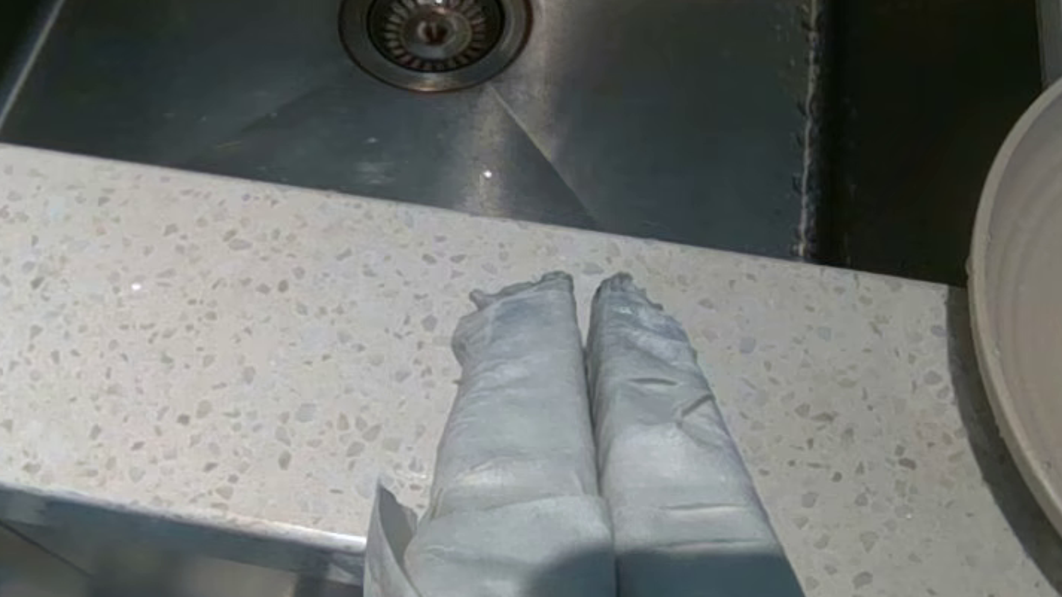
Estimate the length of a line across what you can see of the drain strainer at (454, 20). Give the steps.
Physical size ≈ 11.7 cm
Endpoints: (340, 20), (528, 20)
Size in pixels = 528 - 340 = 188 px
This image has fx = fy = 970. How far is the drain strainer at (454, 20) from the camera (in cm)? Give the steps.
Distance = focal length · physical size / size in pixels = 970 · 11.7 / 188 = 60.4 cm
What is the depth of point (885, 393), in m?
0.248
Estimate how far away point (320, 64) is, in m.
0.589
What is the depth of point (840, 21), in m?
0.575
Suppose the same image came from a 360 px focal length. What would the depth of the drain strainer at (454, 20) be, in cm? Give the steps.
Distance = focal length · physical size / size in pixels = 360 · 11.7 / 188 = 22.4 cm
